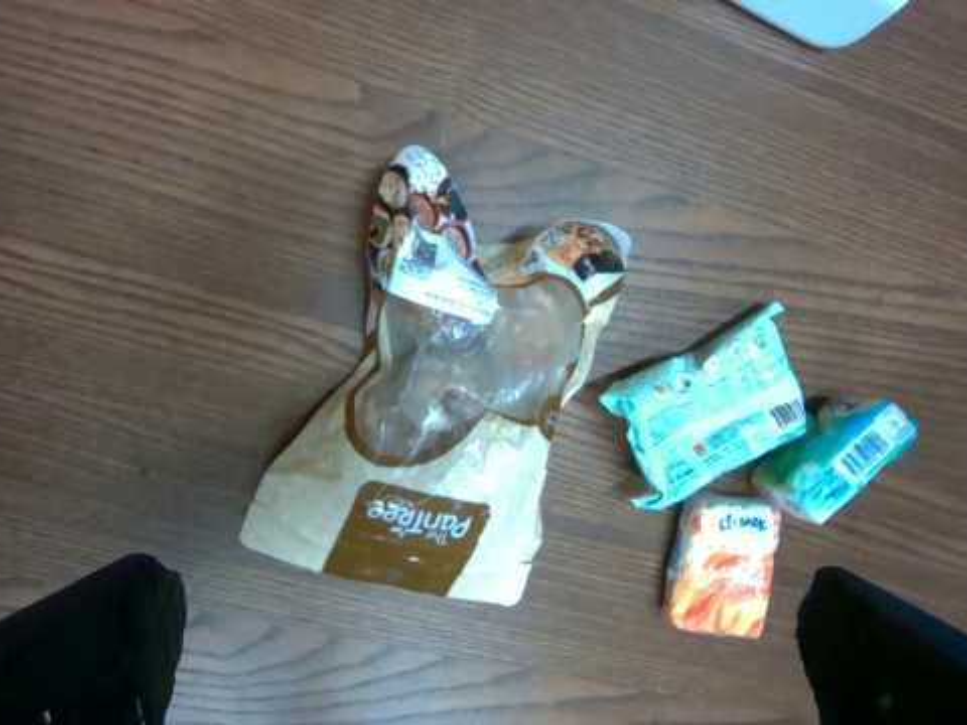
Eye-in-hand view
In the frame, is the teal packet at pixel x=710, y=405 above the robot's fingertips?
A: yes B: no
A
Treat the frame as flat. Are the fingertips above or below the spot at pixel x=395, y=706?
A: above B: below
A
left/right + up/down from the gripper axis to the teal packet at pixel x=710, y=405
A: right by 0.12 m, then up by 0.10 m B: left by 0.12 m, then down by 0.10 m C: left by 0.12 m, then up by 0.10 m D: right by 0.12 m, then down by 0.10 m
D
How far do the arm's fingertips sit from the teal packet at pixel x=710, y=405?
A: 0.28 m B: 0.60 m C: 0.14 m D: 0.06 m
A
